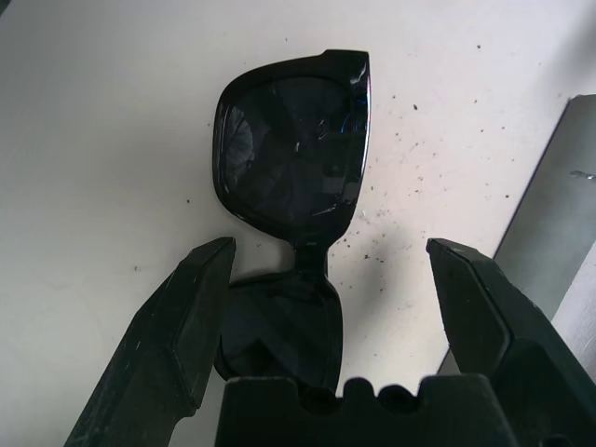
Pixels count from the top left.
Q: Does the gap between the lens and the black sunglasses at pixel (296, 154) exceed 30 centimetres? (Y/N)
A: N
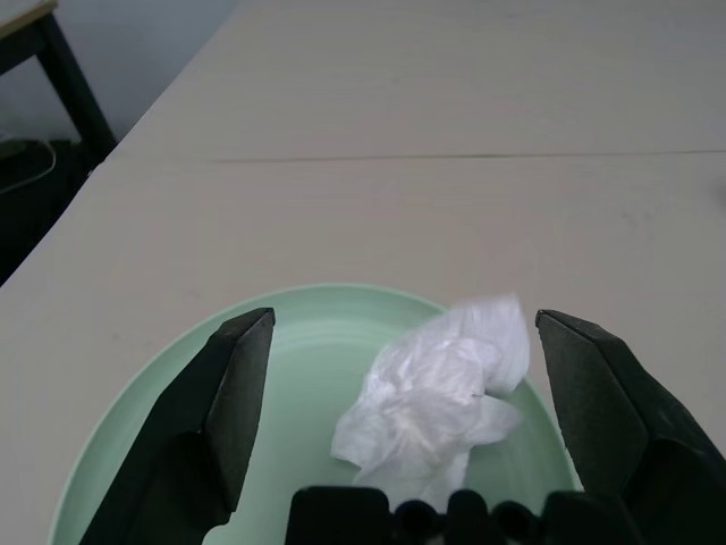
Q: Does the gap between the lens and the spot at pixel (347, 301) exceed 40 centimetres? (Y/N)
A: N
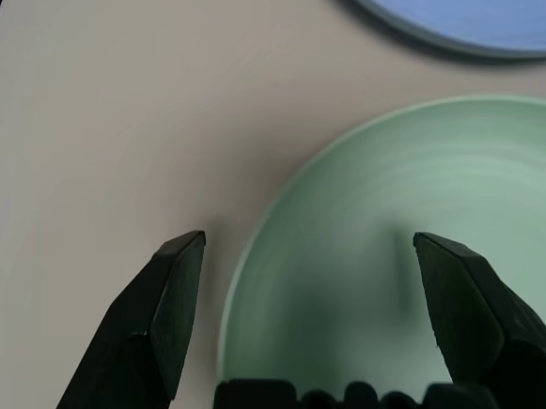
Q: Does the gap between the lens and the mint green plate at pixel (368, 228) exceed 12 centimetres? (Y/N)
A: Y
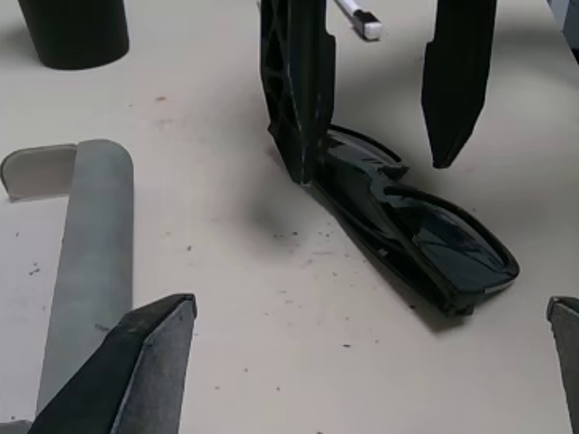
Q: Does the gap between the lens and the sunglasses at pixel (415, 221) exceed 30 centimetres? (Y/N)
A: N
